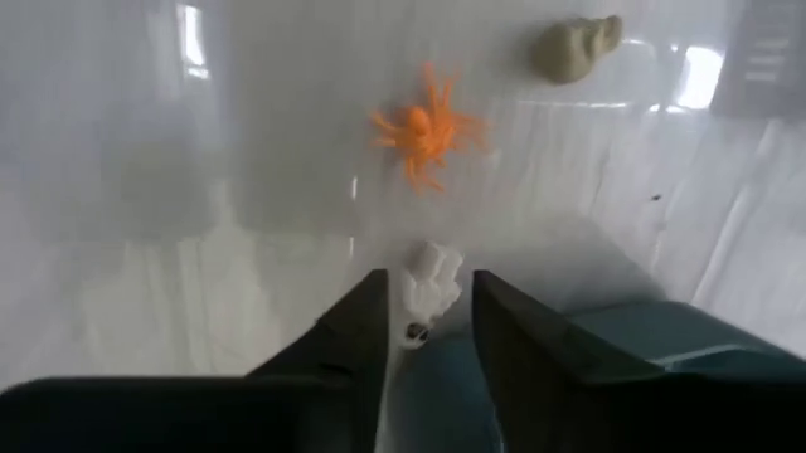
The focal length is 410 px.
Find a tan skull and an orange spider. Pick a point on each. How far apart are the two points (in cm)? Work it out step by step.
Tan skull: at (573, 47), depth: about 10.9 cm
Orange spider: at (423, 132), depth: about 11.5 cm
Gap across the image: about 4.5 cm
Depth gap = 11.5 - 10.9 = 0.6 cm
Distance = sqrt(gap across the image^2 + depth gap^2) = sqrt(4.5^2 + 0.6^2) = 4.5 cm
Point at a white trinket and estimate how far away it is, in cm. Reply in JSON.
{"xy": [428, 279], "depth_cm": 13.5}
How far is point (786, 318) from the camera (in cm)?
20.3
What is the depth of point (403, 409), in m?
0.13
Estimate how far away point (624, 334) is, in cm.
13.7
